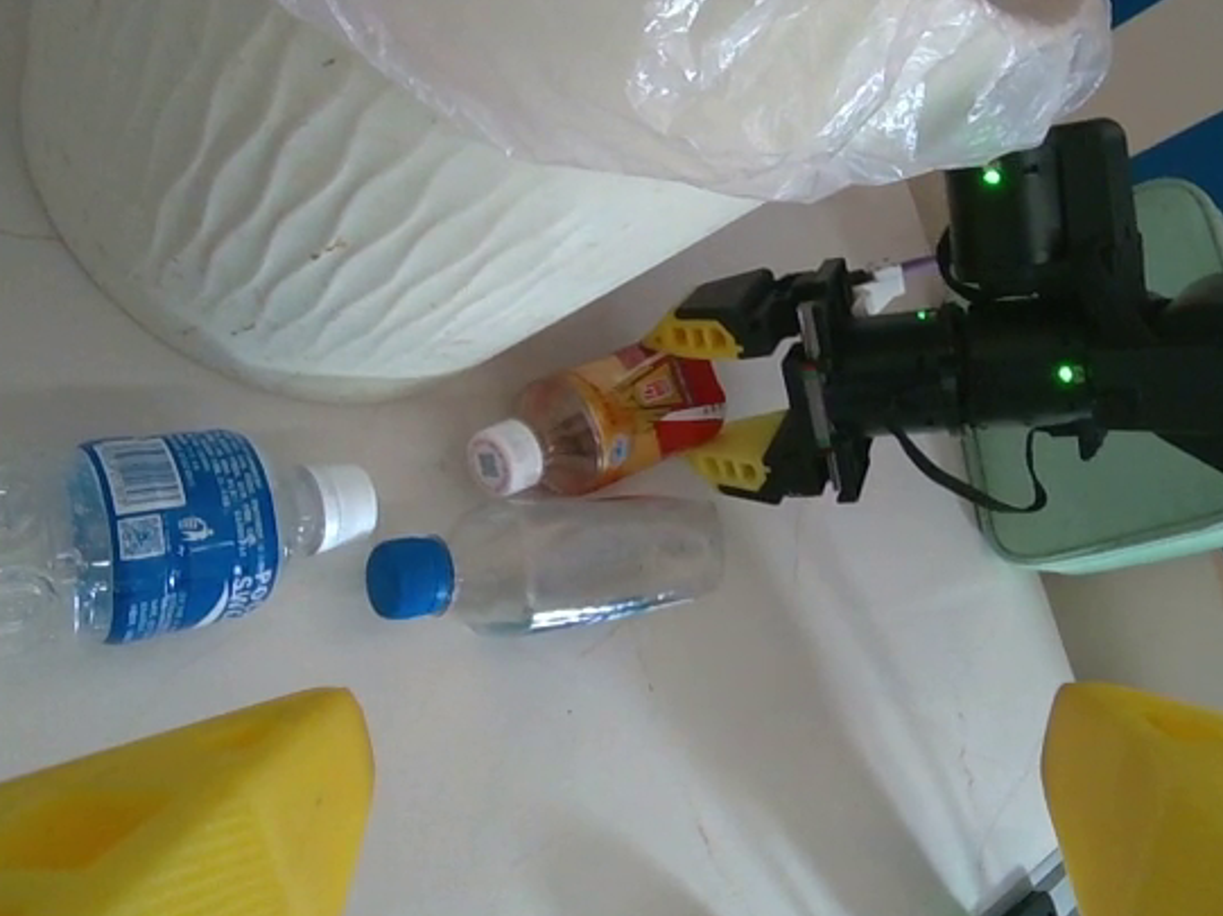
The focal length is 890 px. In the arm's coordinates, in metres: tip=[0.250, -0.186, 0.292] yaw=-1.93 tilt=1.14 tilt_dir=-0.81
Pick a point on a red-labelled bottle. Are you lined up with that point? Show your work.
Red-labelled bottle: at (620, 421)
Where the gripper would land if it went straight down: (93, 841)
Offset right in the image ≈ 0.150 m
Offset up in the image ≈ 0.174 m
Image right, in the arm's axes = (cos(yaw), sin(yaw)) = (cos(-1.93), sin(-1.93)) = (-0.352, -0.936)
Image up, in the arm's axes = (-sin(yaw), cos(yaw)) = (0.936, -0.352)
Move = offset right · image right + offset up · image up = 0.150 · (-0.352, -0.936) + 0.174 · (0.936, -0.352) = (0.110, -0.202) m
New position = tip + move = (0.250, -0.186) + (0.110, -0.202) = (0.360, -0.388) m
Length of the move = √(0.110² + (-0.202)²) = 0.230 m
Lined up (within 0.02 m)? 0.230 ≥ 0.02, so no
